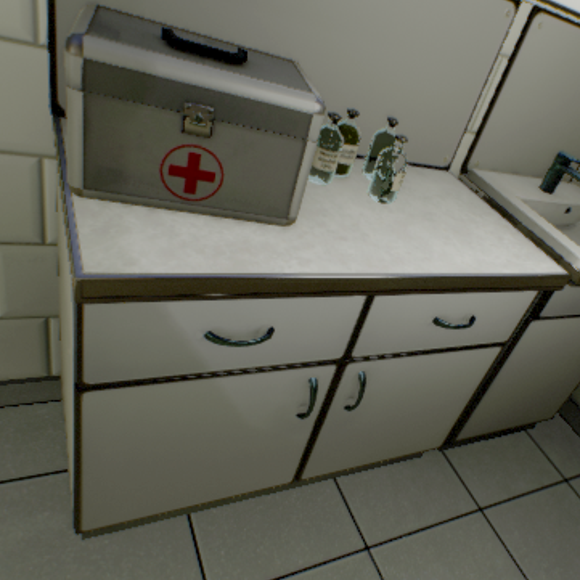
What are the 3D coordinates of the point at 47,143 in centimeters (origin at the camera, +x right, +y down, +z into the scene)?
(-56, -34, 135)

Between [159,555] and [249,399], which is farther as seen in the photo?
[159,555]

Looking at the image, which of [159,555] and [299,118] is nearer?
[299,118]

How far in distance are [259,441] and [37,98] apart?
0.97 m

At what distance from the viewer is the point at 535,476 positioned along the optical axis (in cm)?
197

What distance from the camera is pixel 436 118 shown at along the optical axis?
1.65 m

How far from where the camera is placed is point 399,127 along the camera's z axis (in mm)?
1625

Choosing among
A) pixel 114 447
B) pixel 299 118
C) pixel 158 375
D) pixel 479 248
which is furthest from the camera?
pixel 479 248

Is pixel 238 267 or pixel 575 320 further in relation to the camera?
pixel 575 320

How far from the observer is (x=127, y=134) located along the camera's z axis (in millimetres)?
983

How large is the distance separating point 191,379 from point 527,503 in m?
1.47

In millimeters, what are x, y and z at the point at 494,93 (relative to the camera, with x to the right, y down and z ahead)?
(683, -649, 1658)

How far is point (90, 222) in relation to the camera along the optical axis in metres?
0.99

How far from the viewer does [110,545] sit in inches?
57.8

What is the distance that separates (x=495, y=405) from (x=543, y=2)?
1.32 m

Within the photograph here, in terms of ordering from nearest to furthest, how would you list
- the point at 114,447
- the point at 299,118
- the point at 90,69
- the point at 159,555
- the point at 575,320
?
the point at 90,69 → the point at 299,118 → the point at 114,447 → the point at 159,555 → the point at 575,320

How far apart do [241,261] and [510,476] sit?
158cm

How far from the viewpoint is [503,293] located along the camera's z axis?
1.38 m

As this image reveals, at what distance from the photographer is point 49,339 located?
1.69 m

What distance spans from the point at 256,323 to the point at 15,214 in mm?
727

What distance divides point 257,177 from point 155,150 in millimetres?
193

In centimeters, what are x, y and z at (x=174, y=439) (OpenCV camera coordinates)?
(-27, 36, 127)

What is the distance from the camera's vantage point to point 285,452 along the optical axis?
149 centimetres
